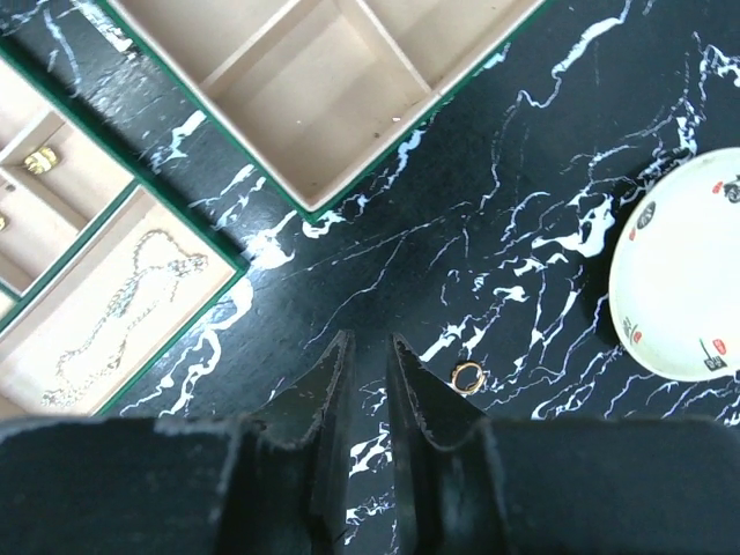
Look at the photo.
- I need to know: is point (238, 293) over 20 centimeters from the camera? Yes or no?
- yes
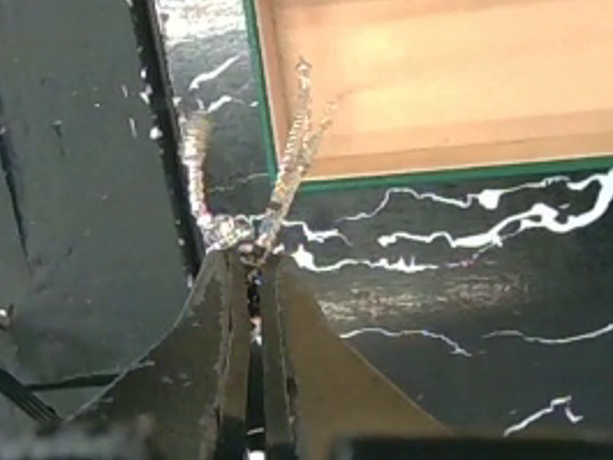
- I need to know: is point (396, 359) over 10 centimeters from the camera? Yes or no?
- yes
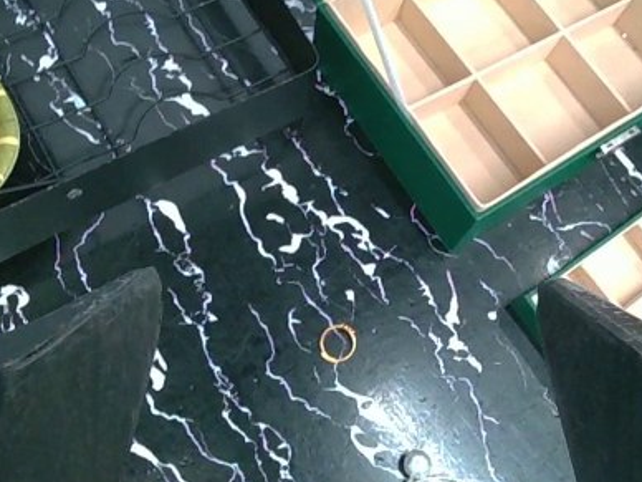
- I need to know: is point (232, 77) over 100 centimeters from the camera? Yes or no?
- no
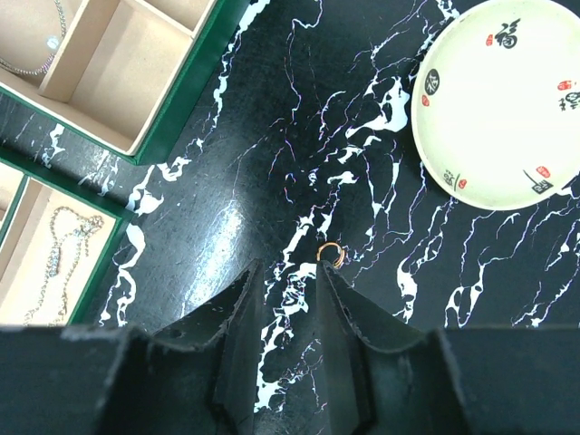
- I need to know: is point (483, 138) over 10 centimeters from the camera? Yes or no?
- yes
